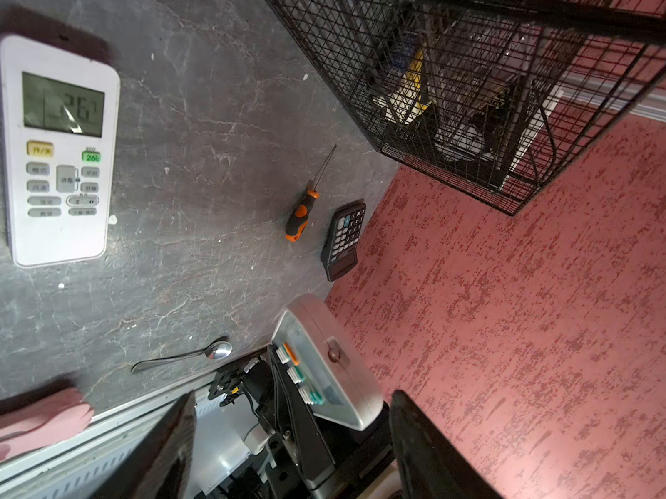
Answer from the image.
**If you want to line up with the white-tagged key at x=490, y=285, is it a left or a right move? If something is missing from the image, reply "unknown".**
unknown

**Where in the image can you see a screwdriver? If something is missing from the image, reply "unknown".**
x=301, y=217

